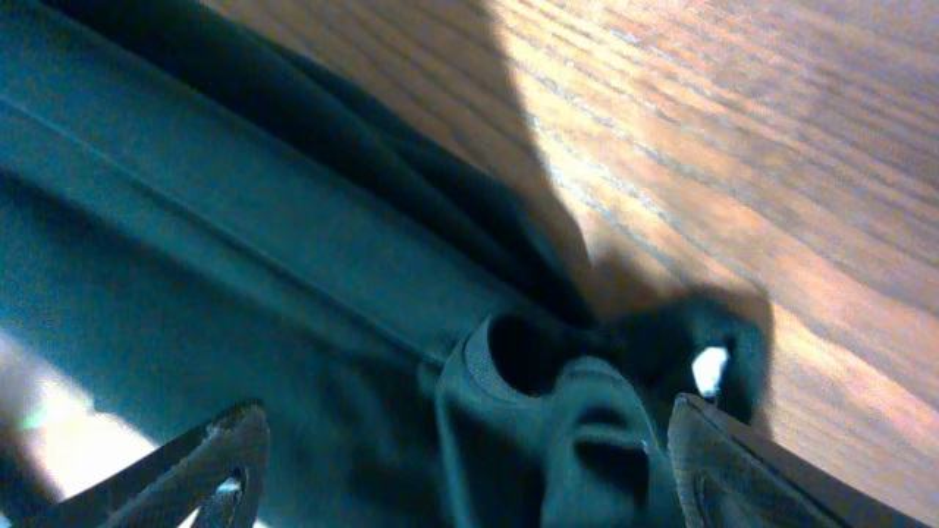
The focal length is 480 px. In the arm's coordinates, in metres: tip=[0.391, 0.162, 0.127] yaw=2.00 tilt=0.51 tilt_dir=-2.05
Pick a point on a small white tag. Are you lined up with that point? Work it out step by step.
Small white tag: at (709, 364)
Where the gripper would land: (559, 330)
Gap right in the image ≈ 0.062 m
Gap up in the image ≈ -0.010 m
Image right, in the arm's axes = (cos(yaw), sin(yaw)) = (cos(2.00), sin(2.00)) = (-0.416, 0.909)
Image up, in the arm's axes = (-sin(yaw), cos(yaw)) = (-0.909, -0.416)
Move = gap right × image right + gap up × image up = 0.062 × (-0.416, 0.909) + (-0.010) × (-0.909, -0.416) = (-0.017, 0.061) m
Target = tip + move = (0.391, 0.162) + (-0.017, 0.061) = (0.374, 0.223) m
Distance to move = √((-0.017)² + 0.061²) = 0.063 m
Lined up (within 0.02 m)? 0.063 ≥ 0.02, so no
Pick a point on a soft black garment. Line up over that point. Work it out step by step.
Soft black garment: at (229, 258)
Where the gripper would land: (559, 330)
Gap right in the image ≈ -0.150 m
Gap up in the image ≈ 0.031 m
Image right, in the arm's axes = (cos(yaw), sin(yaw)) = (cos(2.00), sin(2.00)) = (-0.416, 0.909)
Image up, in the arm's axes = (-sin(yaw), cos(yaw)) = (-0.909, -0.416)
Move = gap right × image right + gap up × image up = -0.150 × (-0.416, 0.909) + 0.031 × (-0.909, -0.416) = (0.034, -0.149) m
Target = tip + move = (0.391, 0.162) + (0.034, -0.149) = (0.425, 0.013) m
Distance to move = √(0.034² + (-0.149)²) = 0.153 m
Already lined up (within 0.02 m)? 0.153 ≥ 0.02, so no
